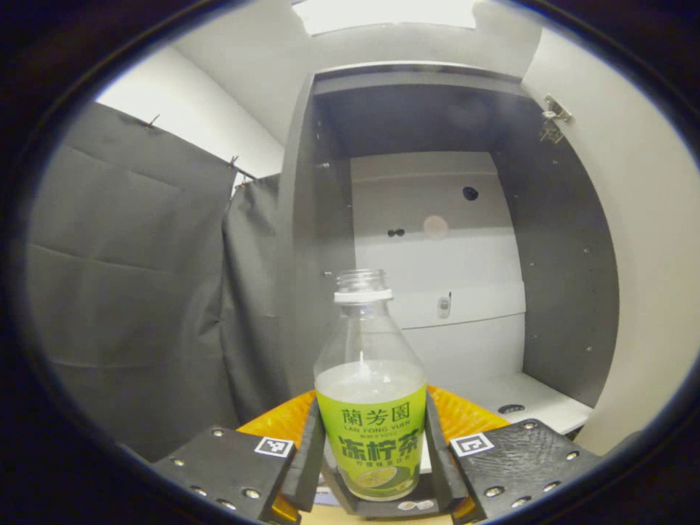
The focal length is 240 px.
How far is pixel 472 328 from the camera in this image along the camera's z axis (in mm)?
388

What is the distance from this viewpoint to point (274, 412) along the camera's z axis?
10.0cm

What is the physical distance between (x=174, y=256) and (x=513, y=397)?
1.147 m

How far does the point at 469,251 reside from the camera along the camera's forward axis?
1.348ft

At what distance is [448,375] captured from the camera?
383 millimetres

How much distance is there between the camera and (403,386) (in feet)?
0.303

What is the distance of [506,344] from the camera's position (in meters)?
0.368

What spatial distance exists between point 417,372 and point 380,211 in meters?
0.396

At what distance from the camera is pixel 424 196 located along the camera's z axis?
442mm

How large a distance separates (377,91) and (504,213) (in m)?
0.370

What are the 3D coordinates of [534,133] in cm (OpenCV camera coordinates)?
(31.1, -26.1, 24.5)

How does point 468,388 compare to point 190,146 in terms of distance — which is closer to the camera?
point 468,388

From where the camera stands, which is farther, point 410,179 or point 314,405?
point 410,179

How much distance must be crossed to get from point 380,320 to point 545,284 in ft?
1.277

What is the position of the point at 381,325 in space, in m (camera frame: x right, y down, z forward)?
(0.015, 0.036, 0.111)

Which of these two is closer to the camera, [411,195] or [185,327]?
[411,195]

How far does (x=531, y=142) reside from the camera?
26.4 cm
